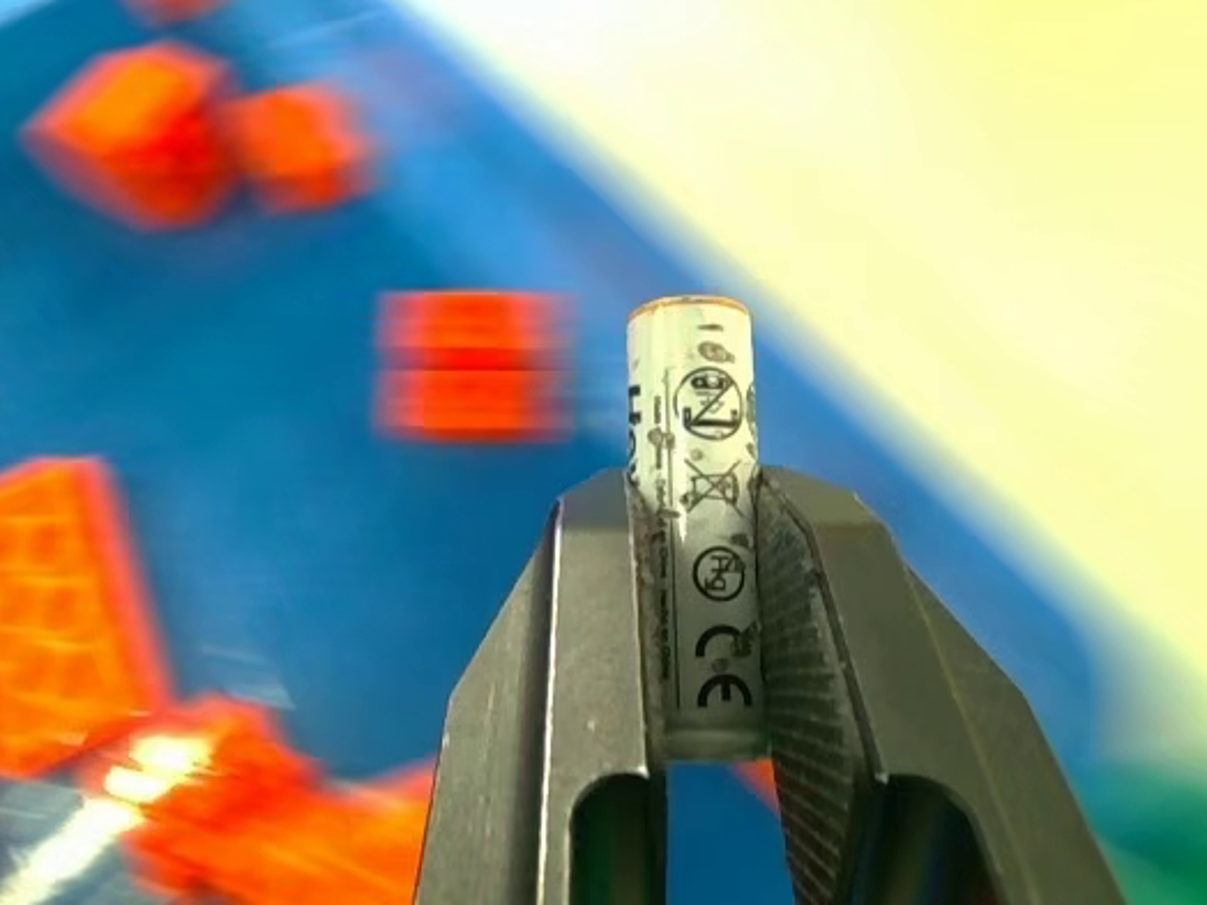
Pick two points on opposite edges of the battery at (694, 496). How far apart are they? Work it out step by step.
Physical size ~ 4.8 cm
Edges: (688, 298), (702, 758)
Size in the image = sqrt((702 - 688)**2 + (758 - 298)**2) = 460 px
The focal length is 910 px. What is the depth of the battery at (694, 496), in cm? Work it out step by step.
Distance = focal length * physical size / size in the image = 910 * 4.8 / 460 = 9.5 cm
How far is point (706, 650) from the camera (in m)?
0.087
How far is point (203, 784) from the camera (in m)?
0.166
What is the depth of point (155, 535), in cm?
19.5
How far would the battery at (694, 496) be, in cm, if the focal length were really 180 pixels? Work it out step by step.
Distance = focal length * physical size / size in the image = 180 * 4.8 / 460 = 1.9 cm
